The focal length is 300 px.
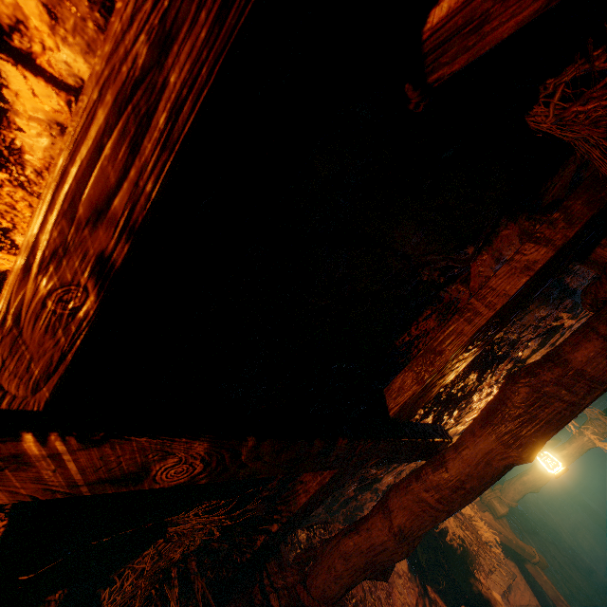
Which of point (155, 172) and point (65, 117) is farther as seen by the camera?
point (65, 117)

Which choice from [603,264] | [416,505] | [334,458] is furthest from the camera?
[416,505]

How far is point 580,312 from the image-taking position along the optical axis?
11.0 ft

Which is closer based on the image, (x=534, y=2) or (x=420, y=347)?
(x=534, y=2)

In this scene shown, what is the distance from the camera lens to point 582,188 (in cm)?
157

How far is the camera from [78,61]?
2.18 feet

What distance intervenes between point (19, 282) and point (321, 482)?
7.02 ft

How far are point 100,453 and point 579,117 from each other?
187 cm

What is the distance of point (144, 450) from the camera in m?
0.92

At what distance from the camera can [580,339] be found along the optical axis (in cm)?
185

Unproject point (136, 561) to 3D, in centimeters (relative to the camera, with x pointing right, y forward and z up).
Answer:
(-106, 193, -164)

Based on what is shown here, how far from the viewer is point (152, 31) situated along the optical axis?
0.46 meters

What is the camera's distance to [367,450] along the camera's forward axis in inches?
68.8

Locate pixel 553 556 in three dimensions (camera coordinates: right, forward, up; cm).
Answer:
(659, 800, -666)

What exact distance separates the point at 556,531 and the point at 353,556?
1143 cm

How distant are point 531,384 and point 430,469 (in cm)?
91

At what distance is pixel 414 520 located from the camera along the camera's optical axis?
220cm

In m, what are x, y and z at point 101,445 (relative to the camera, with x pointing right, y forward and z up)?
(-0.55, 0.83, -0.39)

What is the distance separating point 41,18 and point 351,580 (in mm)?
3441

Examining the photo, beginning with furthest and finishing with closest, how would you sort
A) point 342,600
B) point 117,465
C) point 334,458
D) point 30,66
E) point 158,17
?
point 342,600
point 334,458
point 117,465
point 30,66
point 158,17

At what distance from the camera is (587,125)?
3.38 feet

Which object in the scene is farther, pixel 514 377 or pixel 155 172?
pixel 514 377

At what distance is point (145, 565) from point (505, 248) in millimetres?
3206
